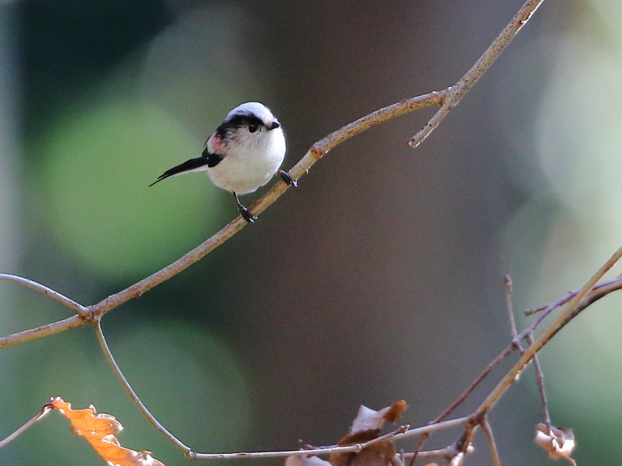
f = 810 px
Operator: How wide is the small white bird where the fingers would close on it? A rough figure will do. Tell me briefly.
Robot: Around 42 millimeters across.
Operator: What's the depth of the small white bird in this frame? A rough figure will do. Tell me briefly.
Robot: The depth is 473 millimeters.
